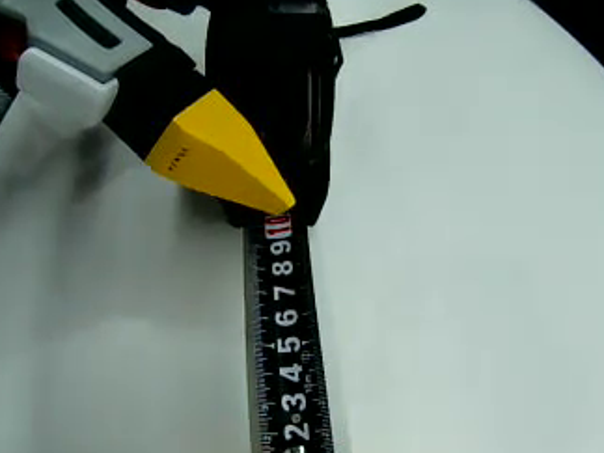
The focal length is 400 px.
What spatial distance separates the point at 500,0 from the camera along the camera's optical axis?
0.31 meters

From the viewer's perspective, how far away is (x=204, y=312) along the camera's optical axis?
5.85 inches

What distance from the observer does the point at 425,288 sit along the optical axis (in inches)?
6.09

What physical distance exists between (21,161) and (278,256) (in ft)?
0.60

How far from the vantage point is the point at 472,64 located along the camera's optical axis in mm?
239

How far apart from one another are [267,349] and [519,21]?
353 mm

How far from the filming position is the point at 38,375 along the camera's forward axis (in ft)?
0.43

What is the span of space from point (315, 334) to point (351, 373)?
0.03 meters

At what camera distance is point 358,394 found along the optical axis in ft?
0.43

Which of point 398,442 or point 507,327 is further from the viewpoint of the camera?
point 507,327

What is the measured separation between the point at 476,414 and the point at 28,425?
18.1 centimetres

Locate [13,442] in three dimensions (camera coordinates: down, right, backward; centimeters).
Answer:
(8.5, -12.2, -11.5)

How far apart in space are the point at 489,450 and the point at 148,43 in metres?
0.19

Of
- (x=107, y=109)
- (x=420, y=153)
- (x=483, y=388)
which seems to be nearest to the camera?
(x=107, y=109)

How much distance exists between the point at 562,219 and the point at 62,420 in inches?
9.88

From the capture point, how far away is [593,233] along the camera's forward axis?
0.17 m

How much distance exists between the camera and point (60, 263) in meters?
0.16

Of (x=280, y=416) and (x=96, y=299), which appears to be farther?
(x=96, y=299)

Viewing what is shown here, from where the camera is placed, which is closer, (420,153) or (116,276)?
(116,276)

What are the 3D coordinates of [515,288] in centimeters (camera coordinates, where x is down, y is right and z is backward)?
(2.5, 9.4, -15.5)

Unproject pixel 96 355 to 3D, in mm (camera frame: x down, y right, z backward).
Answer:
(49, -83, -138)

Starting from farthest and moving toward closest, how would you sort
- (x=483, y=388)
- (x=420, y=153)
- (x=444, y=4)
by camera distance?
(x=444, y=4), (x=420, y=153), (x=483, y=388)

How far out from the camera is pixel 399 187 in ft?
0.59
